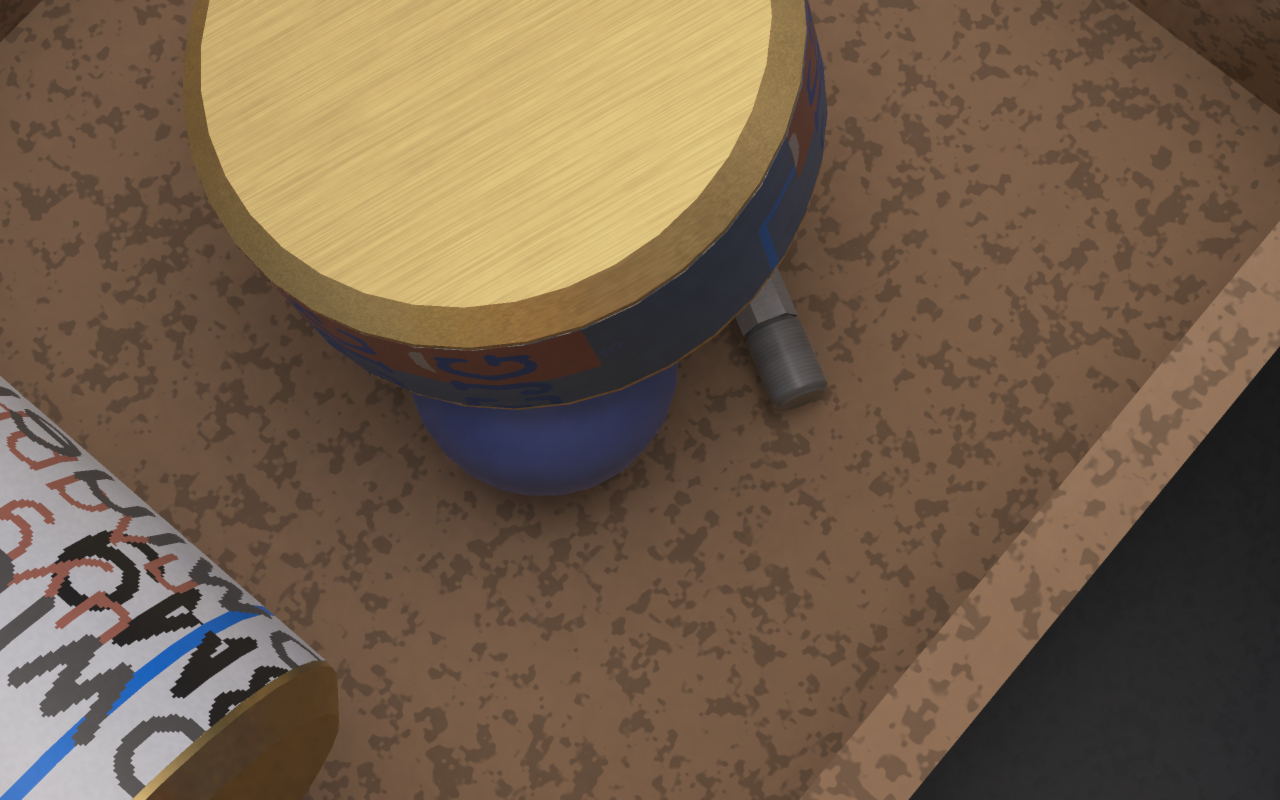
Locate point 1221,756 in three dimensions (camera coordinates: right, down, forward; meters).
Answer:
(0.089, 0.055, 0.362)

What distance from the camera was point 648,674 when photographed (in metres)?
0.361

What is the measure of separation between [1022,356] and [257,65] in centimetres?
13.2

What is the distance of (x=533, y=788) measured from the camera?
0.356 meters

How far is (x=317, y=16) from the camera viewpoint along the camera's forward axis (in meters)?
0.314

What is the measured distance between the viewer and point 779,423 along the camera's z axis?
14.61 inches

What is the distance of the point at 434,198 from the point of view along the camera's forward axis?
303 mm

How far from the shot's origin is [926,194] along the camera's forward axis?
0.381m

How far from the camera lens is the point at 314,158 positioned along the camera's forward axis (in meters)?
0.308

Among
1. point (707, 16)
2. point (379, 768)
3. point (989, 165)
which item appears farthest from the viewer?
point (989, 165)

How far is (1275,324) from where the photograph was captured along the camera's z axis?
0.300 metres

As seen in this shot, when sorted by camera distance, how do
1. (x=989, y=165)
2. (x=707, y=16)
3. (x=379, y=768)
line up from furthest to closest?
(x=989, y=165), (x=379, y=768), (x=707, y=16)

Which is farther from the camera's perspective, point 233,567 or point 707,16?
point 233,567

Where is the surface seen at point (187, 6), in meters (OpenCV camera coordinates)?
(-0.075, -0.065, 0.390)

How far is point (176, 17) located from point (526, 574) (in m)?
0.111

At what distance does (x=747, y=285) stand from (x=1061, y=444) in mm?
76

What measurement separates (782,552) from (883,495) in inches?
0.72

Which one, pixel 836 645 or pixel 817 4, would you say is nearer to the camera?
pixel 836 645

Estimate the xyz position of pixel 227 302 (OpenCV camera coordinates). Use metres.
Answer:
(-0.066, -0.016, 0.377)

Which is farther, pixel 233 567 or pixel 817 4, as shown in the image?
pixel 817 4

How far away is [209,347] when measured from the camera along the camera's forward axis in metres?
0.375

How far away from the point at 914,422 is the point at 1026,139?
0.169 feet
